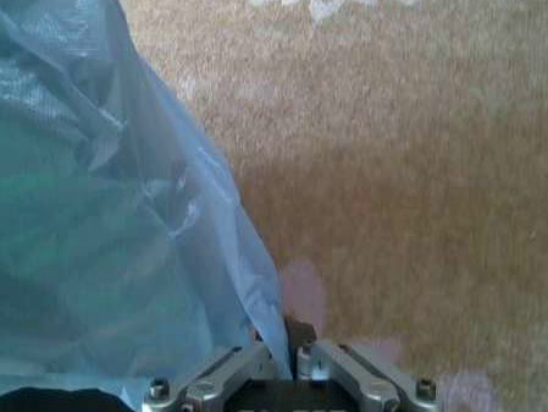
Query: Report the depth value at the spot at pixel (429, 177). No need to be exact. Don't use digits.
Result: thirteen inches
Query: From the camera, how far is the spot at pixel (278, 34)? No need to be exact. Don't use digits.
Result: eighteen inches
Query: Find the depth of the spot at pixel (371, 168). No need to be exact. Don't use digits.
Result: thirteen inches
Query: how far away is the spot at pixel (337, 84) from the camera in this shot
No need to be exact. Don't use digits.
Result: sixteen inches
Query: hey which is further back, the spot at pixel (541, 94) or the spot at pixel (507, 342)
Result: the spot at pixel (541, 94)
